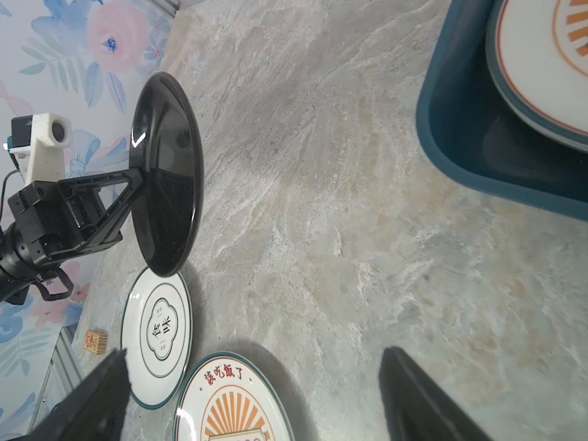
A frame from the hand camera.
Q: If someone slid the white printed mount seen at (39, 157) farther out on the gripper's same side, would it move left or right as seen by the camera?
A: left
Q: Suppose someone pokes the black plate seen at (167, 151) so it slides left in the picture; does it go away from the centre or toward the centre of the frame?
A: away from the centre
